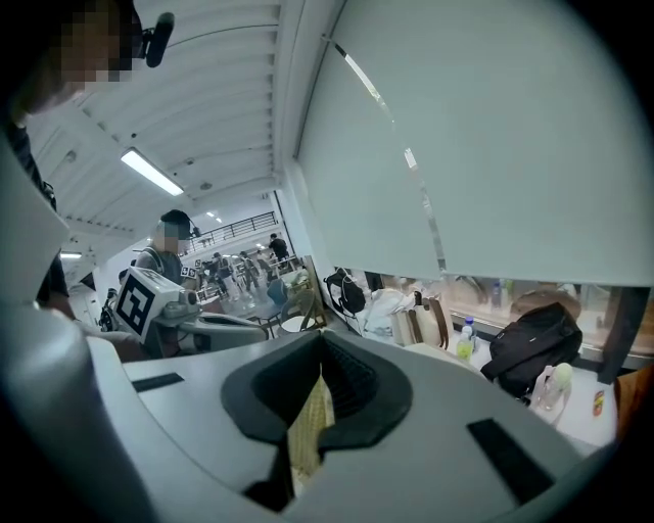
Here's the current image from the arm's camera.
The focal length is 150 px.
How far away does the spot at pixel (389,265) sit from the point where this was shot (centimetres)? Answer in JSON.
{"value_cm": 105.5}

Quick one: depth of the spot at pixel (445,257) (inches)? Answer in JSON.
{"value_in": 24.8}

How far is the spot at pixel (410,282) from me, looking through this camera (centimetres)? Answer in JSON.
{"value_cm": 140.4}

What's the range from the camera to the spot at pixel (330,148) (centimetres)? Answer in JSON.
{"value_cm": 124.9}

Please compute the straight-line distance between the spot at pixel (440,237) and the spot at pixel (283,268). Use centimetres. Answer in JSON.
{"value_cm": 329.6}

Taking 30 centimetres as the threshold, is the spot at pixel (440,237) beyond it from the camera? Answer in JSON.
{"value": true}

